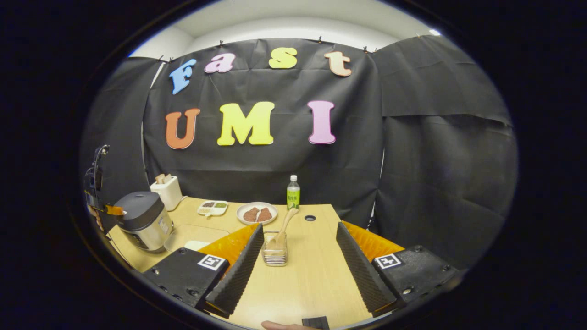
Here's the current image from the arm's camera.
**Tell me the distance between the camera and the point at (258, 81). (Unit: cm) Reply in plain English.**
Somewhere near 80.9 cm.

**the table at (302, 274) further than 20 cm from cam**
yes

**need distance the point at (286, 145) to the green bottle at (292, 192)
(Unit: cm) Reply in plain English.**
Roughly 34.9 cm in a straight line.

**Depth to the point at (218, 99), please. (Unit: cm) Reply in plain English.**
Roughly 80.5 cm from the viewpoint.

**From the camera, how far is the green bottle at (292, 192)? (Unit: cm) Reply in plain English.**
Around 69.1 cm.

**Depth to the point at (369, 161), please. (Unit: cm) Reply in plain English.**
That's 91.5 cm.

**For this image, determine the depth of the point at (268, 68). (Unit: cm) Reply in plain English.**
About 79.3 cm from the camera.

